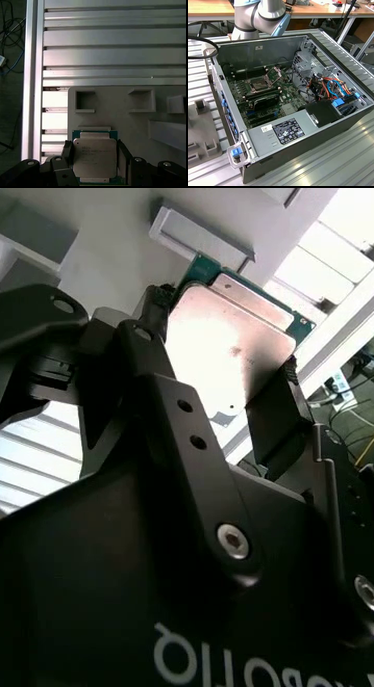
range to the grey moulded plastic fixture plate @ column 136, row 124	27 cm
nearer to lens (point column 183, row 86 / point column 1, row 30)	point column 183, row 86
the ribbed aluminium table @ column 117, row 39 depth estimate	30 cm
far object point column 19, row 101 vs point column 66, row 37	point column 19, row 101
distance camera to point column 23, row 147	27 cm
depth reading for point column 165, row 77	29 cm
